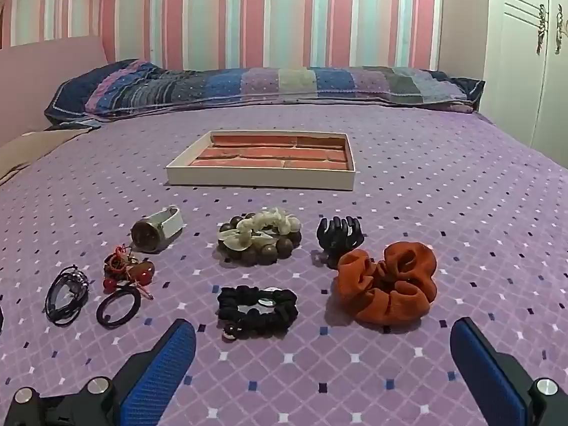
How long is the black scrunchie seen at <283, 317>?
A: 13.1 cm
B: 6.7 cm
C: 3.4 cm
D: 1.8 cm
Answer:
B
Which one is more distant from the lens: the white wardrobe or the black scrunchie seen at <283, 317>?
A: the white wardrobe
B: the black scrunchie
Answer:
A
